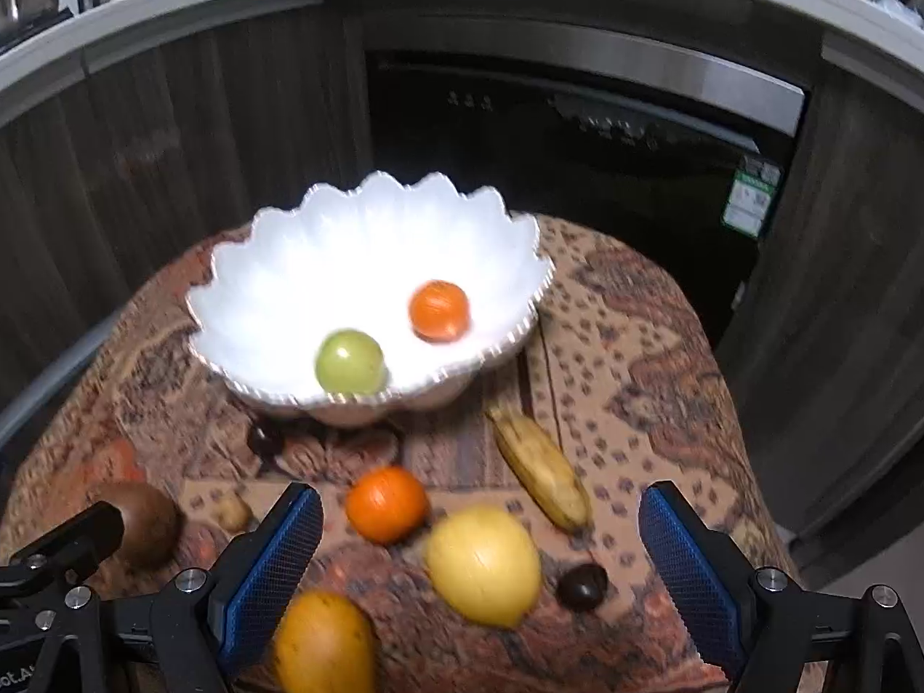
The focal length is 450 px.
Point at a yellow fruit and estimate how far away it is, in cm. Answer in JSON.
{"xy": [326, 643], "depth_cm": 17.0}
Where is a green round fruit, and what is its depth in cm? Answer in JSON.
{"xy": [350, 364], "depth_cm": 28.0}
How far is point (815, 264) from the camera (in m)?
0.376
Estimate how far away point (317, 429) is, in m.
0.298
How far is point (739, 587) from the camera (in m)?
0.066
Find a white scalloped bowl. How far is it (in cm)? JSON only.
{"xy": [346, 259], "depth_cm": 41.4}
